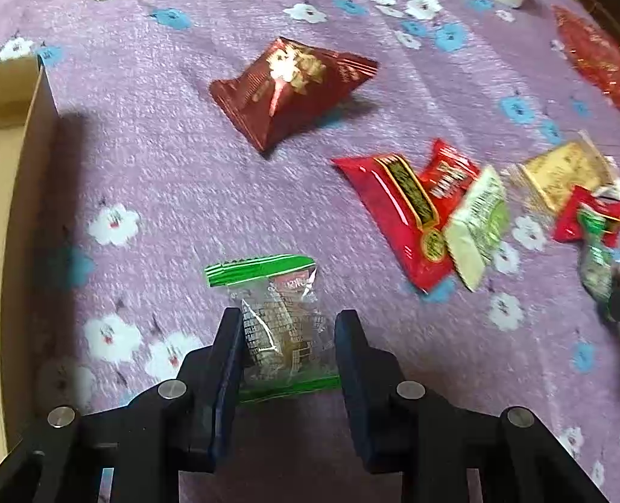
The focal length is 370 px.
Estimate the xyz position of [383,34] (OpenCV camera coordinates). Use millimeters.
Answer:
(50, -142, 211)

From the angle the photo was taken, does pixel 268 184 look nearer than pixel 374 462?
No

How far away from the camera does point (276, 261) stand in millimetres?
130

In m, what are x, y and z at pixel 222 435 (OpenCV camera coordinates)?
(-0.018, 0.040, 0.072)

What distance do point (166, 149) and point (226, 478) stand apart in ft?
0.444

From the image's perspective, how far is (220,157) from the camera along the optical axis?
0.508 feet

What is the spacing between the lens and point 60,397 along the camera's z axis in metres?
0.103

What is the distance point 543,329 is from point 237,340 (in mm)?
149

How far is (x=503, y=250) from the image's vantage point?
169 mm

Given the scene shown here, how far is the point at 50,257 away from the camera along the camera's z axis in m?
0.121

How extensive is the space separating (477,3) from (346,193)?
297mm

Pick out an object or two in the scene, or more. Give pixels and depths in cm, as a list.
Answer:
- dark red packet (294, 87): 14.7 cm

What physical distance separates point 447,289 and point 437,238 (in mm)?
24

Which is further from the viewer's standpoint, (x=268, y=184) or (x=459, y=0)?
(x=459, y=0)

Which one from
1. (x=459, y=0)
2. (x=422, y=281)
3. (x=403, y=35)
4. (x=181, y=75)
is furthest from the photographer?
(x=459, y=0)

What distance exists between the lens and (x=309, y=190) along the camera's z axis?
15.8cm

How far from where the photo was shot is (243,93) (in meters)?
0.155

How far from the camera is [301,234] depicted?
5.87 inches
